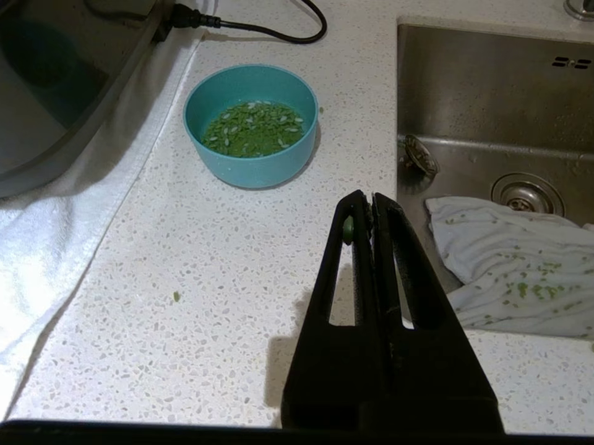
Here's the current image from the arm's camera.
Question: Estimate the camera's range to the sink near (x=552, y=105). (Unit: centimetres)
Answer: 51.0 cm

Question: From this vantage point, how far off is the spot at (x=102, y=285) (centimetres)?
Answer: 29.6 cm

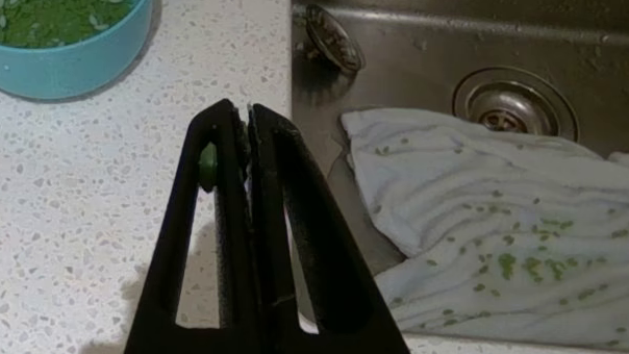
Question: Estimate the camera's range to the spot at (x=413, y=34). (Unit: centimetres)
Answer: 61.4 cm

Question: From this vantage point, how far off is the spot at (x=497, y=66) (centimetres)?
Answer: 61.9 cm

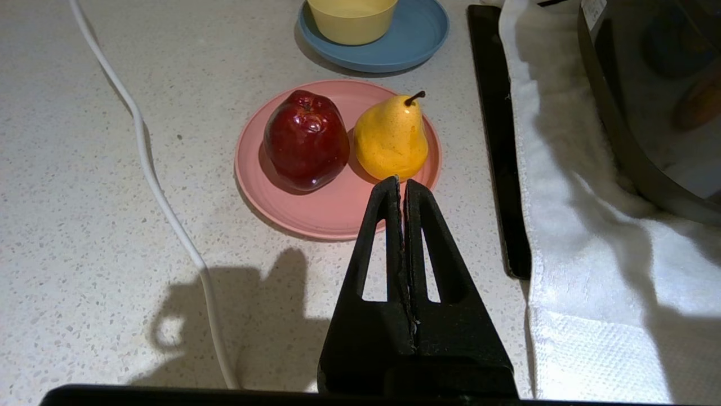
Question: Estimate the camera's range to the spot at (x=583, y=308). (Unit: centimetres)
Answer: 30.0 cm

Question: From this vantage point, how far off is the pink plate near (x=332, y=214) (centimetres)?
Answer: 33.4 cm

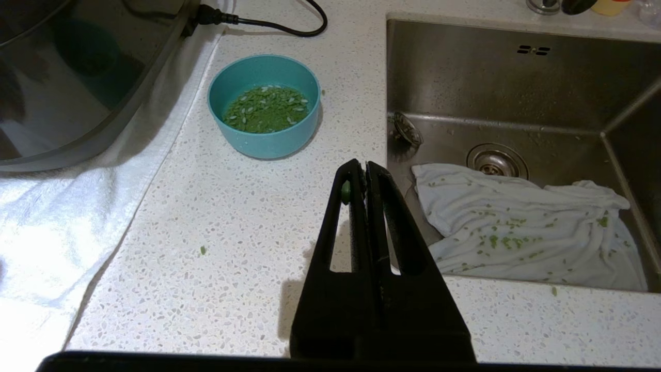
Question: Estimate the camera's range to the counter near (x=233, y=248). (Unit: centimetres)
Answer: 28.3 cm

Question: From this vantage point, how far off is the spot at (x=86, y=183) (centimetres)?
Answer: 28.4 cm

